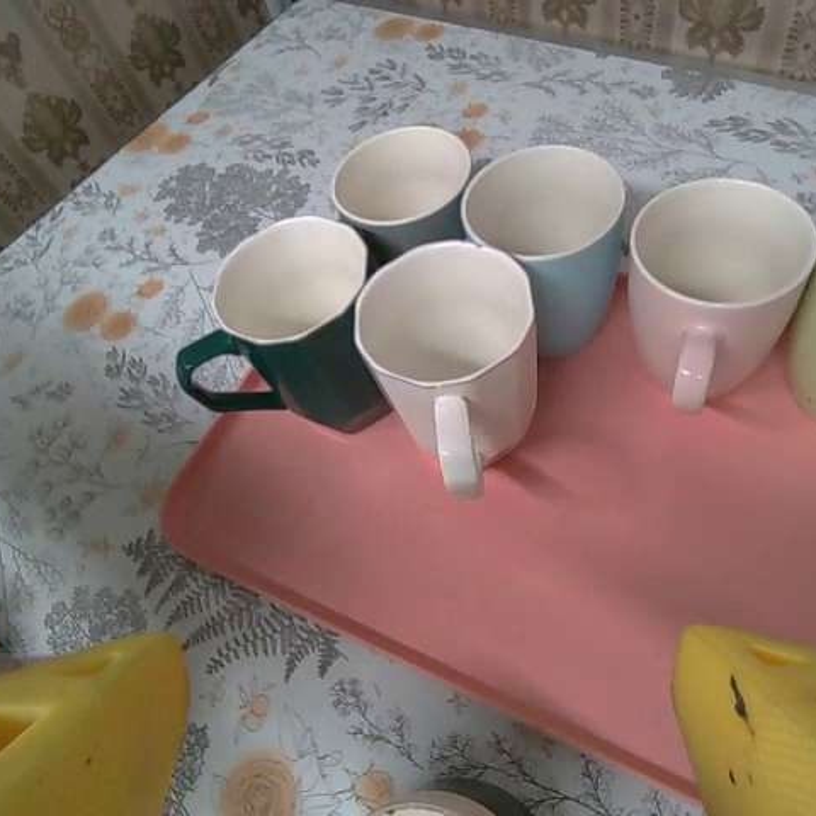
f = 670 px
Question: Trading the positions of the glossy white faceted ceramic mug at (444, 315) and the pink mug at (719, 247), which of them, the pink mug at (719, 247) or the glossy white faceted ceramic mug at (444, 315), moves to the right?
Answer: the glossy white faceted ceramic mug

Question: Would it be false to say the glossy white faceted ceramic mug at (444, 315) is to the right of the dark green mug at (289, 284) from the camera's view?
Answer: no

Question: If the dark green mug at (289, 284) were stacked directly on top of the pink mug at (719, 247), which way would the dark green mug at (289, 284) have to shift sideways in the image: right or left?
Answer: right

